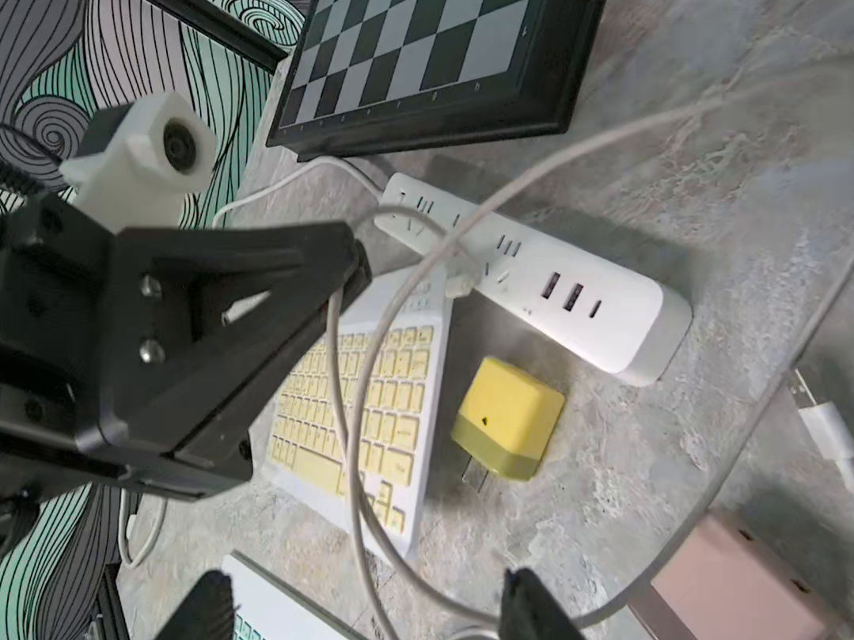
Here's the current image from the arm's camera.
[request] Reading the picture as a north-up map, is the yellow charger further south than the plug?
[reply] yes
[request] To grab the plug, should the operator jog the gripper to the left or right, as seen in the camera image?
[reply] right
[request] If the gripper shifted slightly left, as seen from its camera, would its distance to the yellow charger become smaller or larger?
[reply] larger
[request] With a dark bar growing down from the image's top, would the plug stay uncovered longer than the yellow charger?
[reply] no
